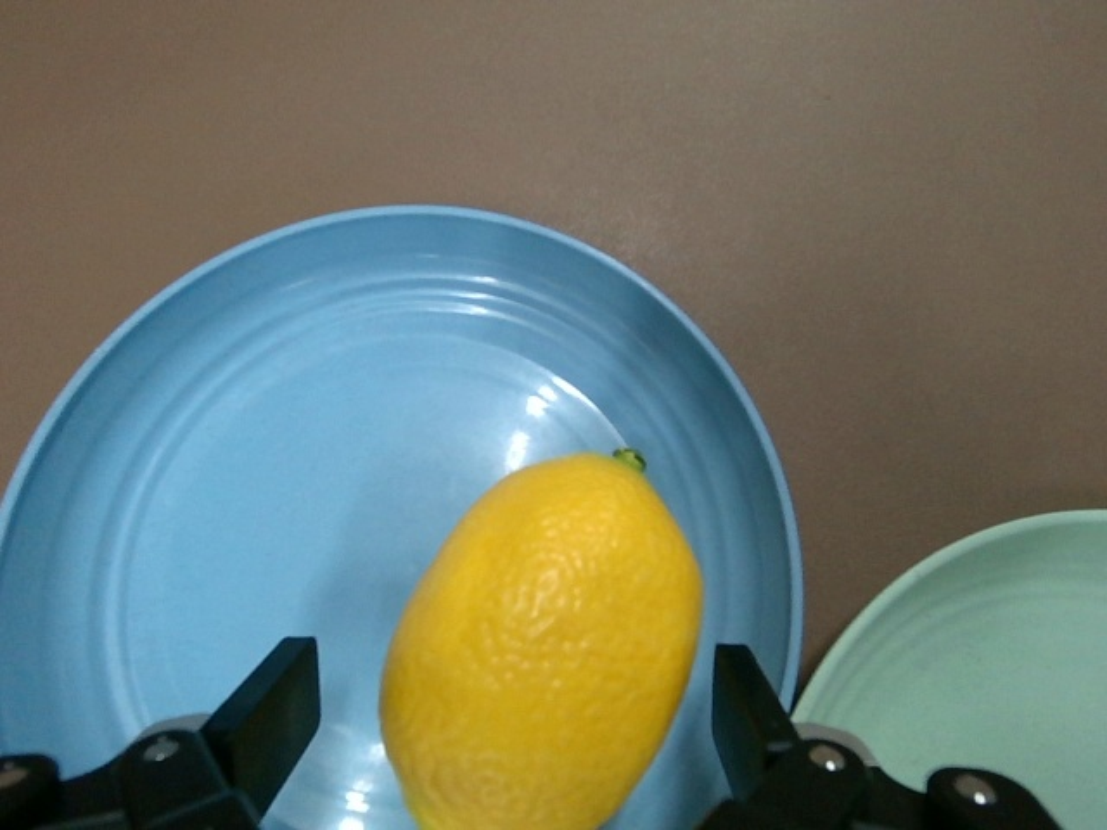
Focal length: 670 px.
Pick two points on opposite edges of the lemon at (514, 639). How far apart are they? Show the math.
True size ≈ 6.2 cm
Edges: (391, 639), (699, 639)
Size in the image = 699 - 391 = 308 px
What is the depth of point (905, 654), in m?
0.176
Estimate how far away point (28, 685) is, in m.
0.157
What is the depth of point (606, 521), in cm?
13.3
